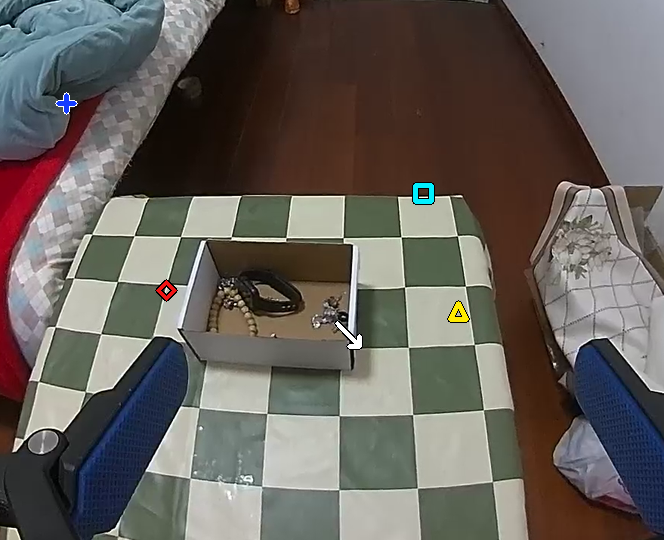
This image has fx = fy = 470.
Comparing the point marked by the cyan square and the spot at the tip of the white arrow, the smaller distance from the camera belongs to the spot at the tip of the white arrow.
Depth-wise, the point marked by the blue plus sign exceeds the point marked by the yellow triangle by 0.182 meters.
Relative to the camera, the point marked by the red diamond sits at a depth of 0.582 meters.
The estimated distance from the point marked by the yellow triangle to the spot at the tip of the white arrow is 0.125 meters.
